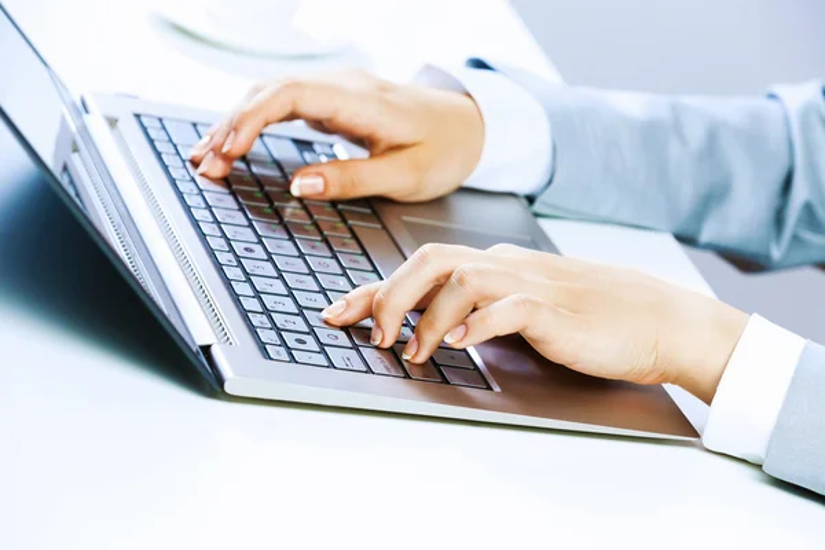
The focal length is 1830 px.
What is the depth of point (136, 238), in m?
0.83
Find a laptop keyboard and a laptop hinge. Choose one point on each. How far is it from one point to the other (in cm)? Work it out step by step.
Laptop keyboard: at (292, 256), depth ~ 85.4 cm
Laptop hinge: at (150, 233), depth ~ 84.0 cm
Offset across the image ~ 6.5 cm
Depth offset = 85.4 - 84.0 = 1.4 cm
Straight-line distance = sqrt(offset across the image**2 + depth offset**2) = sqrt(6.5**2 + 1.4**2) = 6.6 cm
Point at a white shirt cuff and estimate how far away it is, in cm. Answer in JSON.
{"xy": [752, 391], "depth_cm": 85.3}
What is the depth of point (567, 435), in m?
0.81
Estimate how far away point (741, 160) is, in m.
1.10
